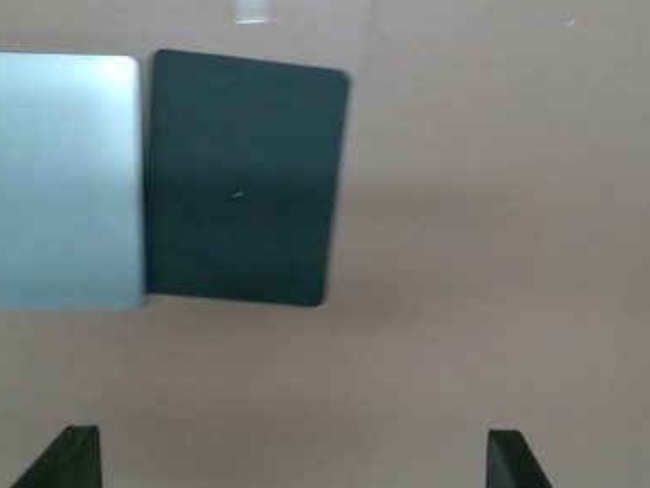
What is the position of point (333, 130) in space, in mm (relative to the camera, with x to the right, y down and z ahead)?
(7, -95, 544)

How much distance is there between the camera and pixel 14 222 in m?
0.535

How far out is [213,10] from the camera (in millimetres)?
512

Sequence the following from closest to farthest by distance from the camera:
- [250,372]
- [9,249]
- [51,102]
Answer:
[51,102] < [9,249] < [250,372]

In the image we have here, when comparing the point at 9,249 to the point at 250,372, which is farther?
the point at 250,372

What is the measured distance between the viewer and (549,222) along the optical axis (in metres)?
0.581

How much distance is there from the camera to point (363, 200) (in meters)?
0.564

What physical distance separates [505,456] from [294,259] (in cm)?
44.2

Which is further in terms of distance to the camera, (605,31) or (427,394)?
(427,394)

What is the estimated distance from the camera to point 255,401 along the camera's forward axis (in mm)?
607

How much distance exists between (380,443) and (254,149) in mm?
301

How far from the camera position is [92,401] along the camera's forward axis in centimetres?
59.6

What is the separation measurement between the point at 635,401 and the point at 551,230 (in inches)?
7.78

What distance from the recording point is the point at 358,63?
0.532 meters

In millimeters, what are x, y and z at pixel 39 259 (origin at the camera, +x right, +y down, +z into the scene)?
(-236, 12, 547)

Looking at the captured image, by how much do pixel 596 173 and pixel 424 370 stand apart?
0.236 meters

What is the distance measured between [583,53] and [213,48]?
0.311m

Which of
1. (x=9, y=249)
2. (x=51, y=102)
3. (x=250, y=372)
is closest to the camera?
(x=51, y=102)

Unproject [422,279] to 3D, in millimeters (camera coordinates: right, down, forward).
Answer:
(88, 31, 587)

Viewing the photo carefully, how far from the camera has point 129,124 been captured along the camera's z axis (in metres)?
0.519

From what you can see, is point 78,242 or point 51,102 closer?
point 51,102

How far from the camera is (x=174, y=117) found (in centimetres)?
53.1

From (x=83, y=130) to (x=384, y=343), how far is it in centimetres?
31.6
